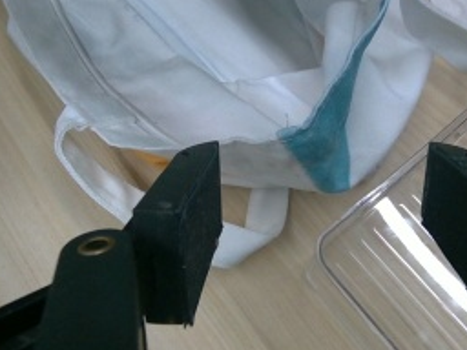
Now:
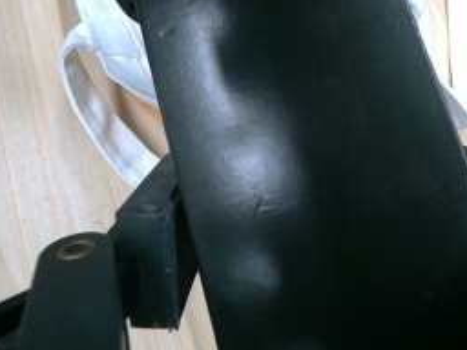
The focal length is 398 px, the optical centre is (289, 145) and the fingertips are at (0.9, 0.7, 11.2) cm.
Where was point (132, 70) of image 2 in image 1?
[133, 133]
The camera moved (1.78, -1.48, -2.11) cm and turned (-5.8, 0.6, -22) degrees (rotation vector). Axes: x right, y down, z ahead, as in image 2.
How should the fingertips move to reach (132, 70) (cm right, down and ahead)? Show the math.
Same point in image 1: (133, 133)
Lens distortion: small
With the camera's turn undone = (133, 133) rotated by (5.8, -0.6, 22) degrees = (150, 33)
Parallax in y = 33 - 70 = -37 px
Pixels from centre = 33 - 145 = -112 px
Depth = (focal length · move down - pixels from centre · move ahead) / parallax = (398 · (-1.48) - (-112) · (-2.11)) / (-37) = (-589.04 - 236.32) / (-37) = -825.36 / (-37) = 22.3 cm
Right of the camera = (x - centre x) · depth / focal length = (132 - 289) · 22.3 / 398 = -8.8 cm
Down from the camera = (y - centre y) · depth / focal length = (70 - 145) · 22.3 / 398 = -4.2 cm
From the fingertips = (right, down, depth) - fingertips = (-8.8, -4.2, 22.3) - (0.9, 0.7, 11.2) = (-9.7, -4.9, 11.1) cm
Is that point where the fingertips would close? no
